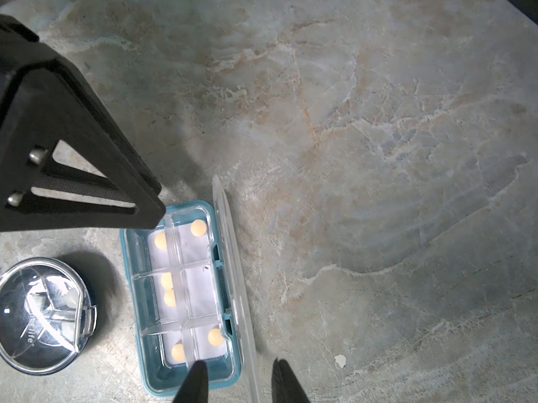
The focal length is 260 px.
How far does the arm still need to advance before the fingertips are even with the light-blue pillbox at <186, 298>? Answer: About 8.6 centimeters, forward only.
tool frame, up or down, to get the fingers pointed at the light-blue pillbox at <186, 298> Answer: You'd move down.
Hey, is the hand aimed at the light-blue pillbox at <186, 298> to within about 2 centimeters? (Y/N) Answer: N
